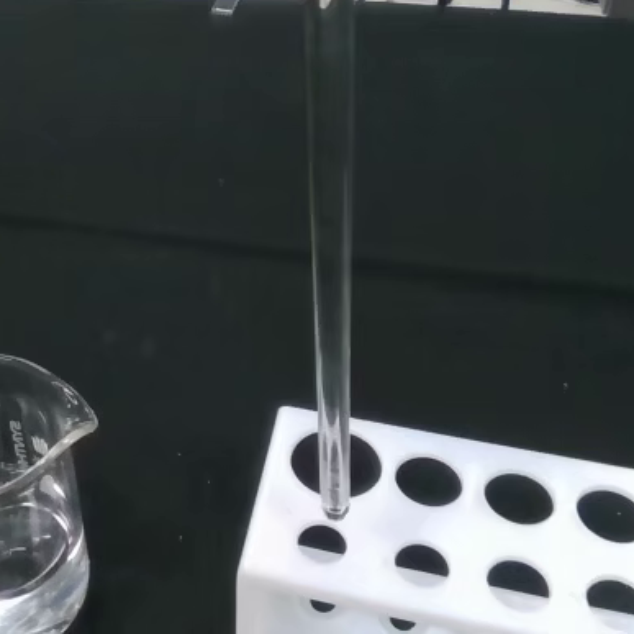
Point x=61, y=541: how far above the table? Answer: Its height is 4.2 centimetres.
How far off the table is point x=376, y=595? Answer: Its height is 8.9 centimetres.
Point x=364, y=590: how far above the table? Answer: It's 8.9 centimetres up.
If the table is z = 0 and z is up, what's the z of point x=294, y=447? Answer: It's 8.8 centimetres up.
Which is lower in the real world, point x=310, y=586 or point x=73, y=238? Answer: Point x=73, y=238 is lower.
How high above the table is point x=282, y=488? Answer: It's 8.8 centimetres up.
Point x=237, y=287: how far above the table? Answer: Its height is 0.0 centimetres.
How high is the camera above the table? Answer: The camera is at 36.0 centimetres.
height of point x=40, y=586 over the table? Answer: It's 3.5 centimetres up.
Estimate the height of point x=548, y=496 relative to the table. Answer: It's 8.6 centimetres up.
